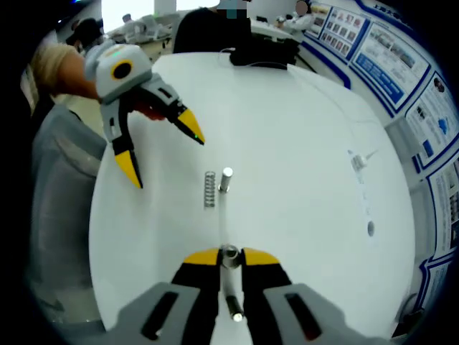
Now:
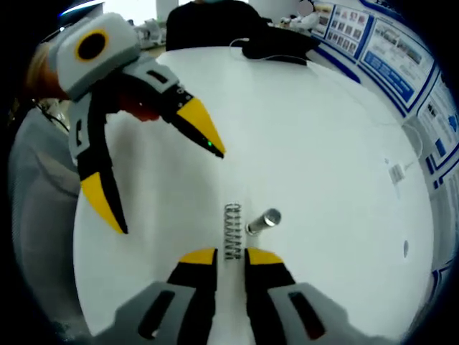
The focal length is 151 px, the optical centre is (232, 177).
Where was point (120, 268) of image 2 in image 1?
[133, 219]
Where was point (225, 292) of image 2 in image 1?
[205, 230]
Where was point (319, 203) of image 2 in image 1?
[273, 177]
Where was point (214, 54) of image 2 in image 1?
[206, 60]
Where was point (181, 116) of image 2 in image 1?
[180, 120]
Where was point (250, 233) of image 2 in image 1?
[222, 192]
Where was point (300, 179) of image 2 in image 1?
[259, 160]
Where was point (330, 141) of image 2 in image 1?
[290, 135]
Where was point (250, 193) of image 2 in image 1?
[224, 167]
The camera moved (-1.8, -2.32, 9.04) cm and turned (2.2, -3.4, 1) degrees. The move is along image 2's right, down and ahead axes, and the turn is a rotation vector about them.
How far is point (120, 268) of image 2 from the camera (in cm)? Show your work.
Same point in image 1: (133, 219)
Lens distortion: too large to triangulate
Depth by eye ≈ 10.6 cm
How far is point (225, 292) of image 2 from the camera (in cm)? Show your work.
Same point in image 1: (205, 230)
Lens distortion: too large to triangulate
Depth by eye ≈ 11.1 cm
